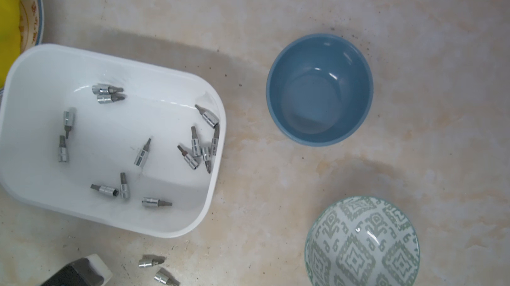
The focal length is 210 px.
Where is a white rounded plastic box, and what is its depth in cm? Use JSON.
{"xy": [35, 74], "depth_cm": 23.7}
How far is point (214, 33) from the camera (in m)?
0.283
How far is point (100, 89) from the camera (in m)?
0.284
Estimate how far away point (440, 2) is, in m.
0.268
